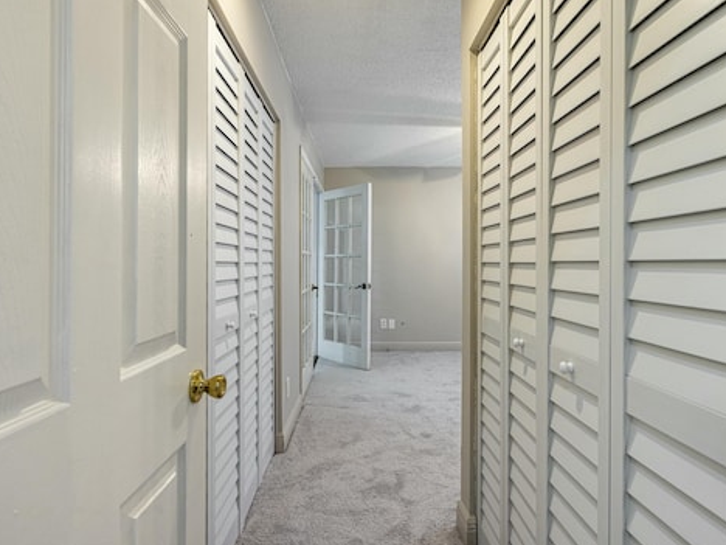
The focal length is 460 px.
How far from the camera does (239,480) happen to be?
190 centimetres

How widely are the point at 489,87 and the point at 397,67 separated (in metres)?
1.44

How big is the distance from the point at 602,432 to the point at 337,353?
451 centimetres

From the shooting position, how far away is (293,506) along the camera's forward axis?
84.5 inches

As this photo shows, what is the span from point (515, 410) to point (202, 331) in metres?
0.96

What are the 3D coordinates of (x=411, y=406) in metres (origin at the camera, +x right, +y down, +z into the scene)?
(0.39, 1.07, 3.71)

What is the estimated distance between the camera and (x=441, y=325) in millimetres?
6041

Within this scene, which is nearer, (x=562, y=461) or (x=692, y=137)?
(x=692, y=137)

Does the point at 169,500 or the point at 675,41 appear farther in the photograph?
the point at 169,500

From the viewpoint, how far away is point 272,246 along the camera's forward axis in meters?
2.69

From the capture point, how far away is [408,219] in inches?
238

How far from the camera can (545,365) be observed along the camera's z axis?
117 cm

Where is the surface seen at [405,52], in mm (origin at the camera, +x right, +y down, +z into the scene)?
(251, -1301, 2716)

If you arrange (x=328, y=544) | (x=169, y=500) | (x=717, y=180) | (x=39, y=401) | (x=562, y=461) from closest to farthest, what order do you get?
(x=39, y=401), (x=717, y=180), (x=169, y=500), (x=562, y=461), (x=328, y=544)

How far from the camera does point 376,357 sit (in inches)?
218

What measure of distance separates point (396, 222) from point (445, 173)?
2.99 feet

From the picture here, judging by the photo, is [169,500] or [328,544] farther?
[328,544]

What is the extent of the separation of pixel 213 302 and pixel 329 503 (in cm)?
122

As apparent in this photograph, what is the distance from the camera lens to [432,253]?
6055 mm

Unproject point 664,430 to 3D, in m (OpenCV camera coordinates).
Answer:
(0.46, 0.24, 0.71)

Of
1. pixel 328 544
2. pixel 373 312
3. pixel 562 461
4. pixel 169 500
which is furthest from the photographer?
pixel 373 312

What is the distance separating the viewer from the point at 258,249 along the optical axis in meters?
2.28

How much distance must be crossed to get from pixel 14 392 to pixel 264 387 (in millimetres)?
2038
